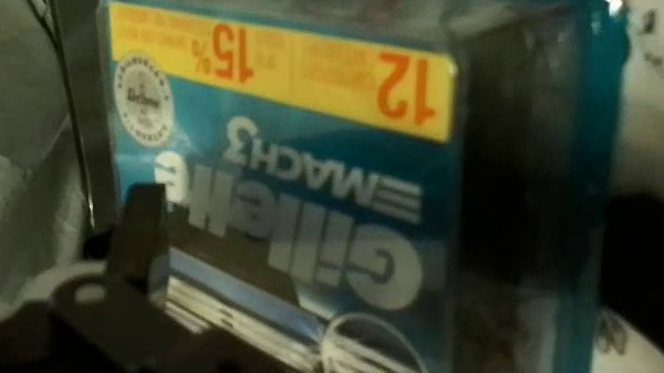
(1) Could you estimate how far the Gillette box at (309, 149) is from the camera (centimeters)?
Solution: That's 13.5 cm.
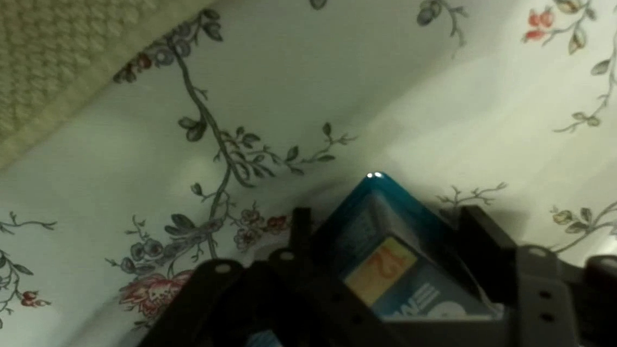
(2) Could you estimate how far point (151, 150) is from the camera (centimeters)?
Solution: That's 13.5 cm.
